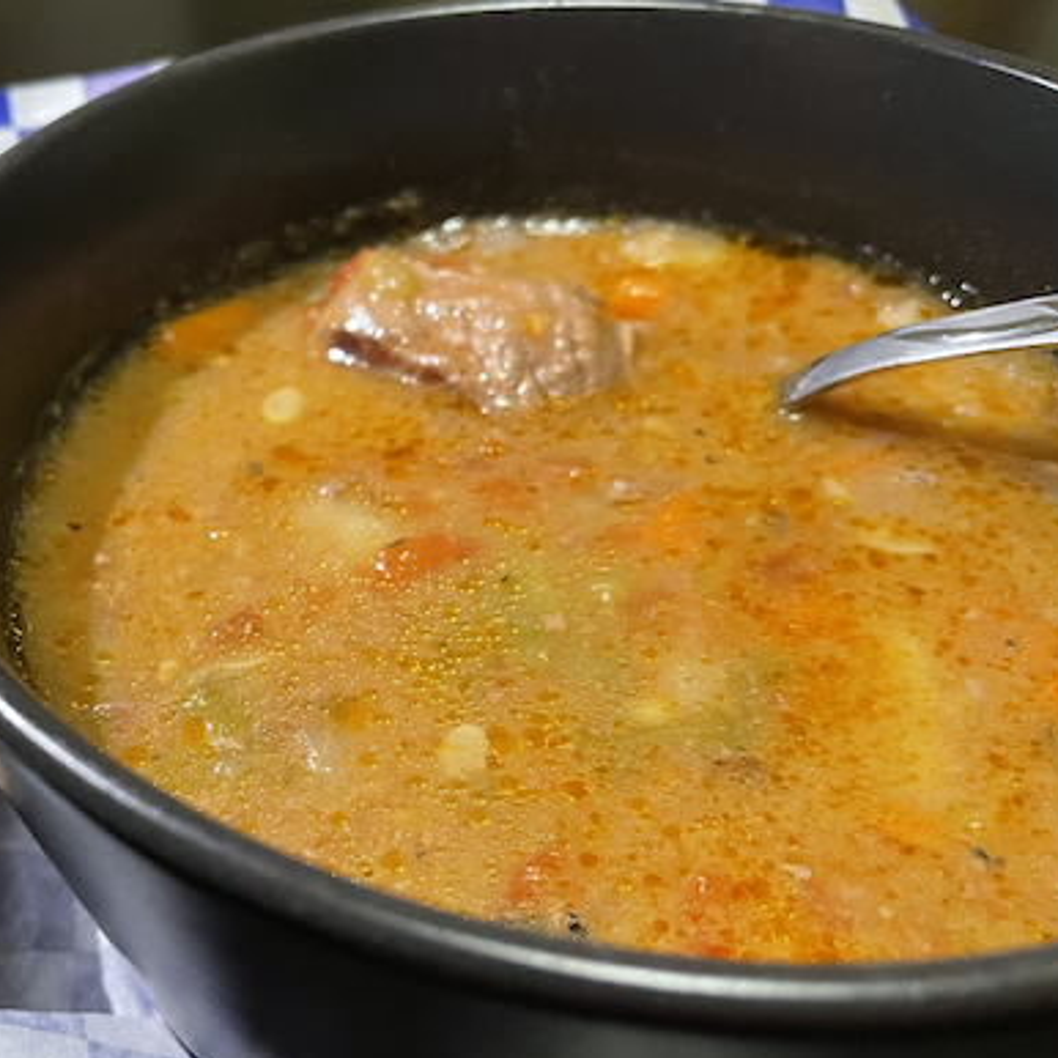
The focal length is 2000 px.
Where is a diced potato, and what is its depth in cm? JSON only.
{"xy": [341, 530], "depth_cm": 21.6}
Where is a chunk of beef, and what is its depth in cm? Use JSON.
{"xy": [470, 330], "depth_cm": 23.6}
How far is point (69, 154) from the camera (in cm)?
22.6
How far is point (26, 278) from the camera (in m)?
0.22
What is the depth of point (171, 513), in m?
0.22
